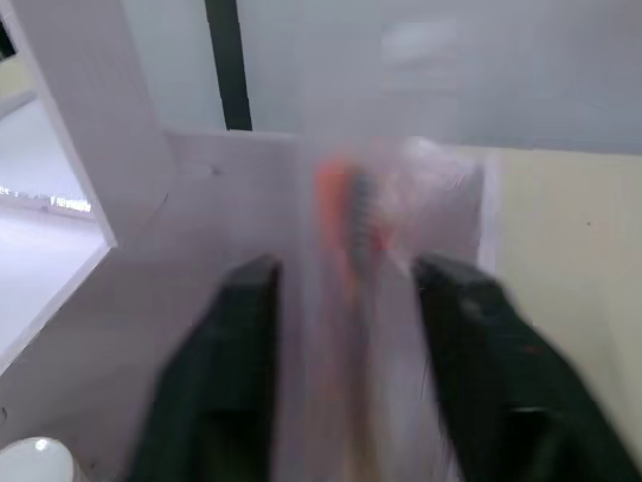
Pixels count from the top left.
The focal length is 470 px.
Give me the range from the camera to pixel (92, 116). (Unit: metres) about 0.129 m
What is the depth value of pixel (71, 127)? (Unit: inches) about 4.8 in
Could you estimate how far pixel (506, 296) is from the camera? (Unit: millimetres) about 77 mm
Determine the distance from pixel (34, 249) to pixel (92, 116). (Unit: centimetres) about 6.3 cm
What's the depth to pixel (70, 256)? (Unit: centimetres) about 15.6 cm
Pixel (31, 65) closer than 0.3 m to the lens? yes
